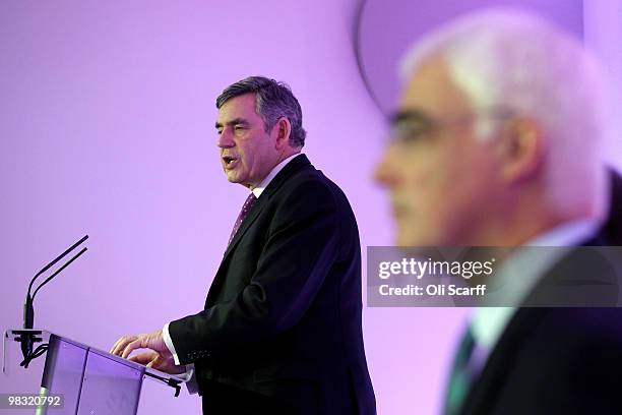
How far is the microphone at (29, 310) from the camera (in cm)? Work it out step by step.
Edge pixels: (78, 239), (26, 368)
Physical span parallel to the image plane ≈ 18.6 cm
Span in the image = √((78 − 26)² + (368 − 239)²) = 139 px
Focal length ≈ 3630 px
Depth = focal length × physical span ÷ span in the image = 3630 × 18.6 ÷ 139 = 485.7 cm
